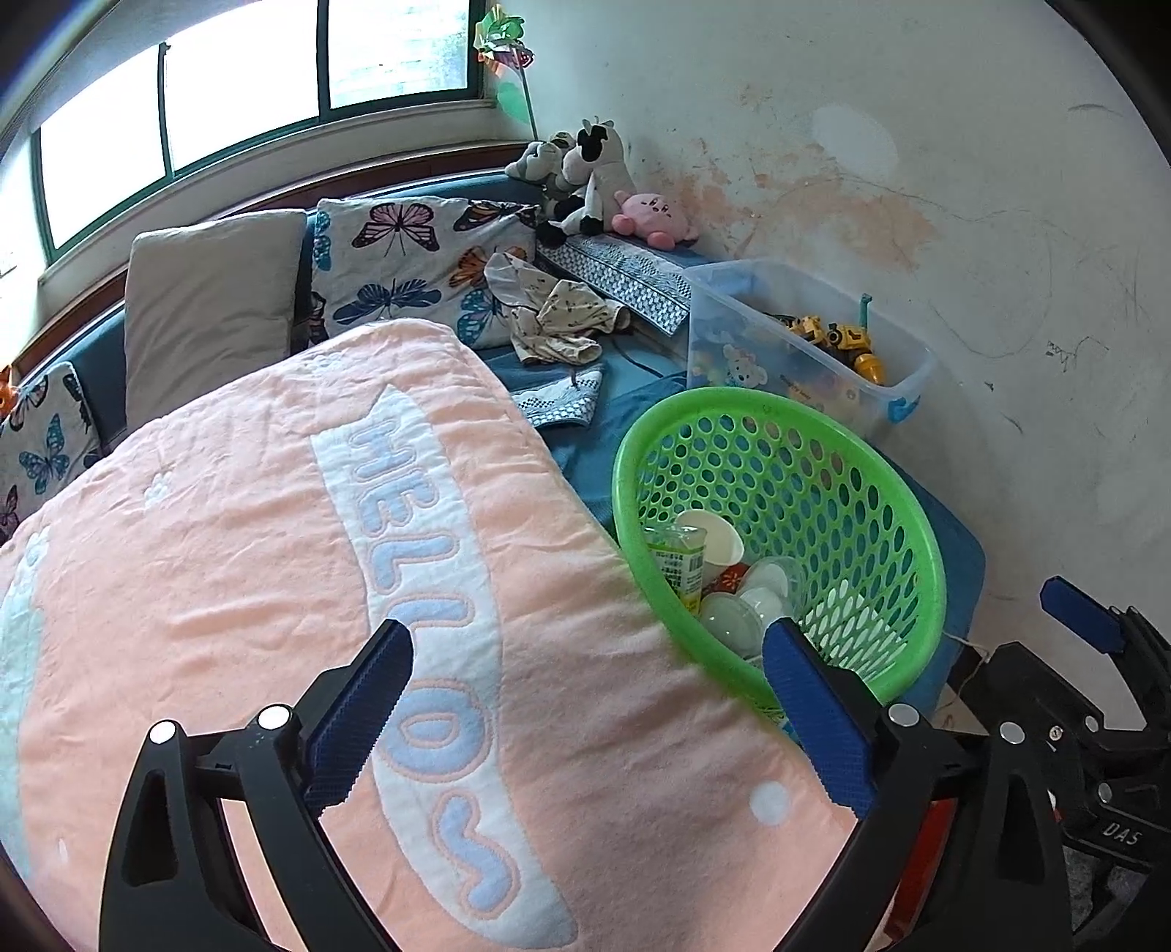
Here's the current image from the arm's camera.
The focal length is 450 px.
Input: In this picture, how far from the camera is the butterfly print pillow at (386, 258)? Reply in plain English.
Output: Approximately 86.9cm.
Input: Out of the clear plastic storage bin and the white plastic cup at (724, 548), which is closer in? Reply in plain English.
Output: The white plastic cup is closer.
